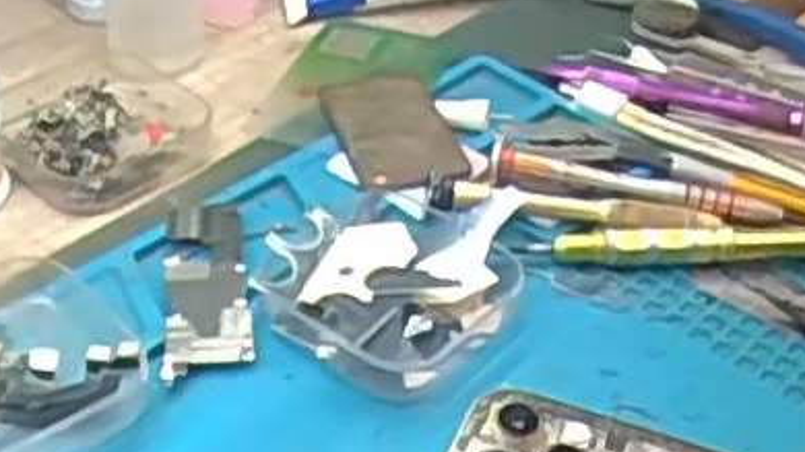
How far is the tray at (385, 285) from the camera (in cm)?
37.2
